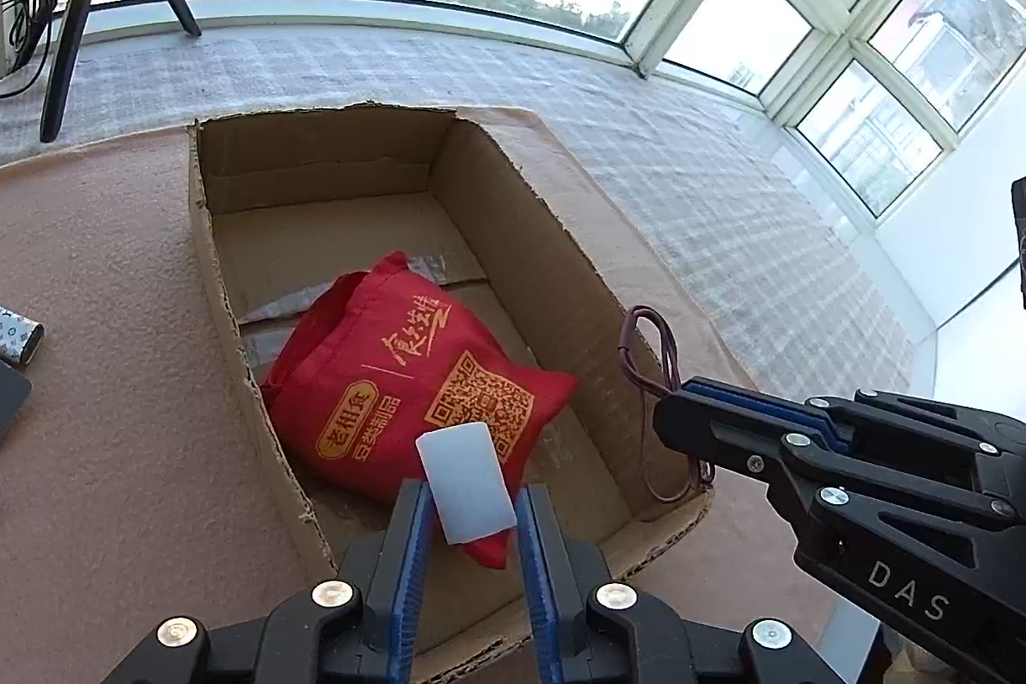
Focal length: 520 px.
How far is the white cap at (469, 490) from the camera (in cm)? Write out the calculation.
Real size ~ 2.7 cm
Edge pixels: (449, 427), (484, 538)
Size in the image = sqrt((484 - 449)**2 + (538 - 427)**2) = 116 px
Depth = focal length * real size / size in the image = 520 * 2.7 / 116 = 12.1 cm
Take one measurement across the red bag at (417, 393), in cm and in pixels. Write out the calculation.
Real size ~ 8.9 cm
Edge pixels: (348, 489), (475, 314)
Size in the image = sqrt((475 - 348)**2 + (489 - 314)**2) = 216 px
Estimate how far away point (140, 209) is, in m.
0.241
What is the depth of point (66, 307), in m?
0.195
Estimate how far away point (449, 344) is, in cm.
20.2
